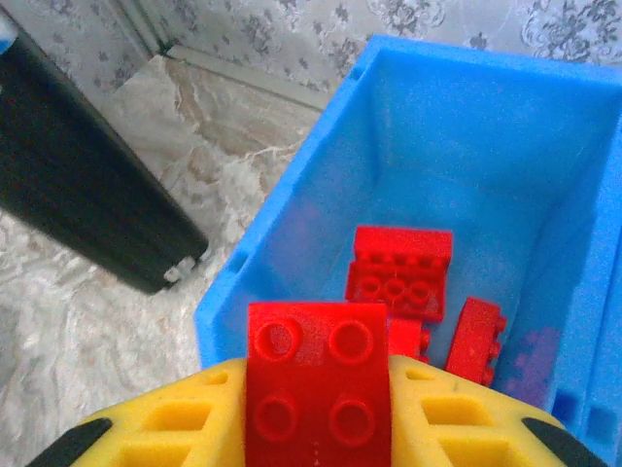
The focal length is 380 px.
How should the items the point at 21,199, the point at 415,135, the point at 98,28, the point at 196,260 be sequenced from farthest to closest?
the point at 98,28
the point at 196,260
the point at 415,135
the point at 21,199

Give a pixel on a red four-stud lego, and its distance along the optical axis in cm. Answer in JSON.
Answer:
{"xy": [316, 341], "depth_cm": 8.0}

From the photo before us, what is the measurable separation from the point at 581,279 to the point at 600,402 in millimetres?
44

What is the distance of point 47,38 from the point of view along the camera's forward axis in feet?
1.458

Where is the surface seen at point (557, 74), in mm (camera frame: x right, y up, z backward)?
(131, 85, -200)

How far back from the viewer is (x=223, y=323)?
178mm

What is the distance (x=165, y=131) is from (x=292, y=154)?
0.153 metres

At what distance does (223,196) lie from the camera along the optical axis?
0.351 metres

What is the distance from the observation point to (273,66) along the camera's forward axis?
42.5 cm

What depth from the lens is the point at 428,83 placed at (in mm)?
241

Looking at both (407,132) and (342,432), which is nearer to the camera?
(342,432)

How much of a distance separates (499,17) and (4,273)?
467 mm

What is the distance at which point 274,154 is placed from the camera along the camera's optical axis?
36.3cm

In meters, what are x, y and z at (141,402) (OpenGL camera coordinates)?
(-0.032, -0.031, -0.070)

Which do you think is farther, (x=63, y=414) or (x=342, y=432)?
(x=63, y=414)

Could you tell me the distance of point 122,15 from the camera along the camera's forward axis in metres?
0.474

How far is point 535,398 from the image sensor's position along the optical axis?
0.473ft

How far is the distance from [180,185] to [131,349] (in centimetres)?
15.6
